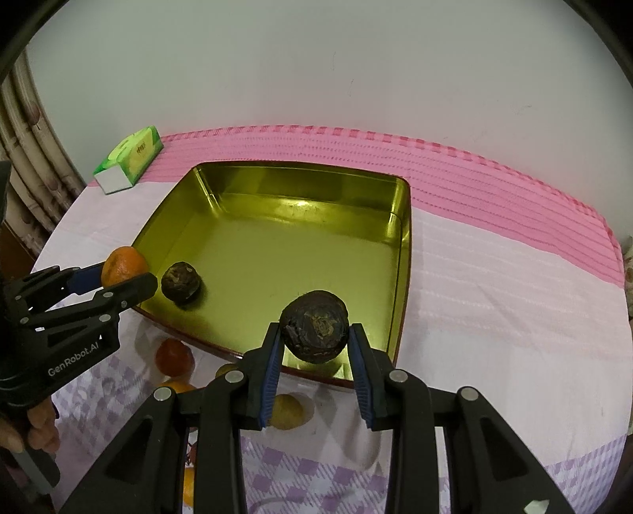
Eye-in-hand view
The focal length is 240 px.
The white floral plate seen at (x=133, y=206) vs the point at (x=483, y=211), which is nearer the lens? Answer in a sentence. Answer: I'd need a view that shows the white floral plate, and this one doesn't.
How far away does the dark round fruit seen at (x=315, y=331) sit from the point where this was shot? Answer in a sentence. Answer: From where the picture was taken, the dark round fruit seen at (x=315, y=331) is about 4.3 inches away.
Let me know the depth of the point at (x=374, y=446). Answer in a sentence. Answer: The distance from the camera to the point at (x=374, y=446) comes out to 5.2 inches.
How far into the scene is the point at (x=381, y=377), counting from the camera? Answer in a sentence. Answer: The point at (x=381, y=377) is at a depth of 3.0 inches.
